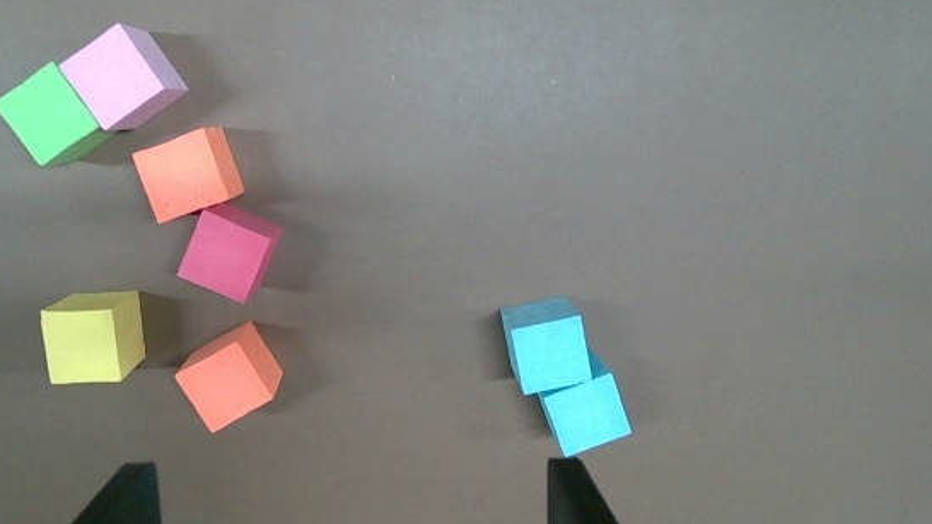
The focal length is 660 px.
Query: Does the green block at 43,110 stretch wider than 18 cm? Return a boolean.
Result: false
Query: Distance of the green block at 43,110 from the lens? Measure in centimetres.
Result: 51.2 cm
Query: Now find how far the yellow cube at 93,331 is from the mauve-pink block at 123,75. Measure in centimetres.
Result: 20.9 cm
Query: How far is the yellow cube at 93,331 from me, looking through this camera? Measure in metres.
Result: 0.539 m
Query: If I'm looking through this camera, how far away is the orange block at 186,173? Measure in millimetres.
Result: 518 mm
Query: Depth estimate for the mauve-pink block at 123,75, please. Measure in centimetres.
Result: 50.5 cm
